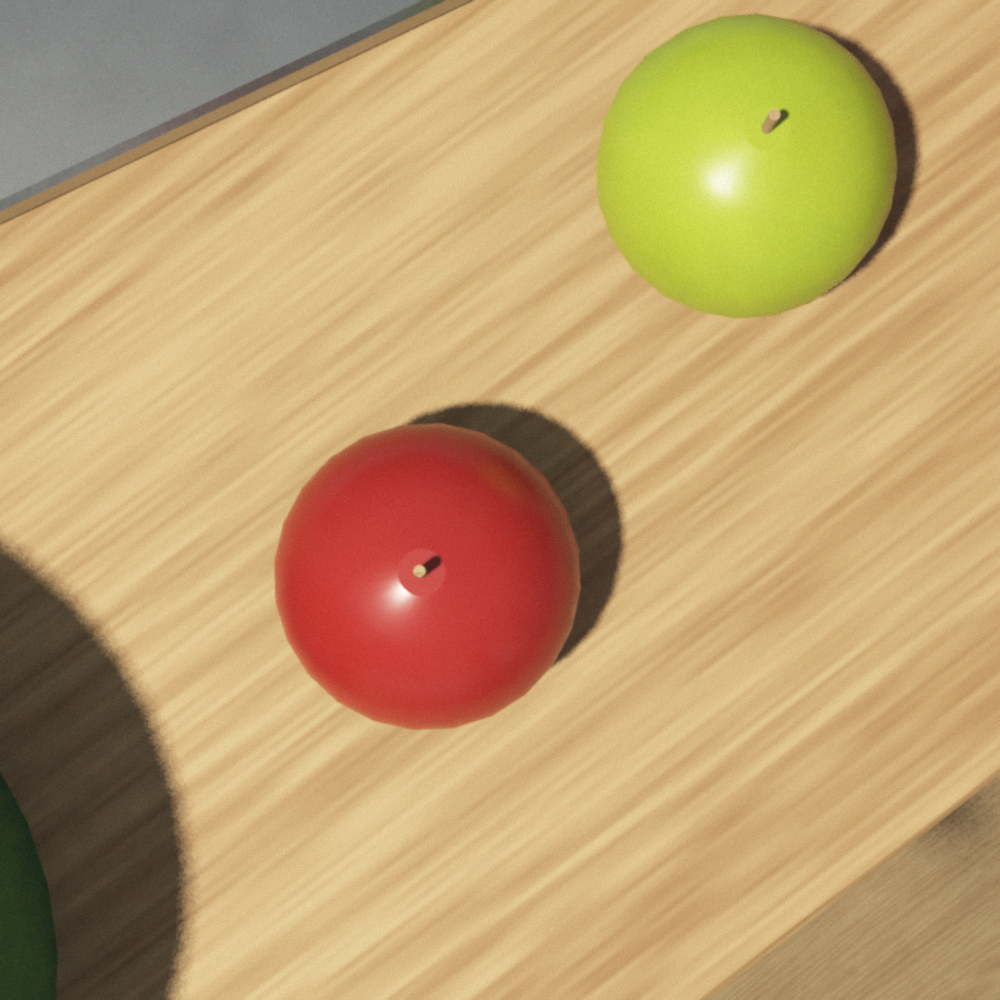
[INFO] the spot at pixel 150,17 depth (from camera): 423 millimeters
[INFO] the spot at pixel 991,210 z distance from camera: 432 millimeters
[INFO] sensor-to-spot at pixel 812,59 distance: 372 millimeters
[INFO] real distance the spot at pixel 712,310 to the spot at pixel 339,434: 102 millimeters
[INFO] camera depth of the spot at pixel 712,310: 396 millimeters
